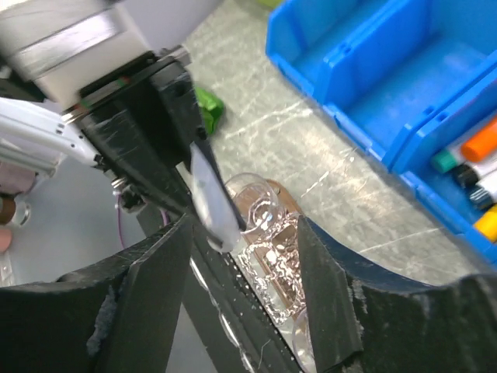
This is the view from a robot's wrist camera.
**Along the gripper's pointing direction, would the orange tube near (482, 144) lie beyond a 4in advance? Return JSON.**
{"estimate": true}

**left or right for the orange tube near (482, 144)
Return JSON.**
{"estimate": "right"}

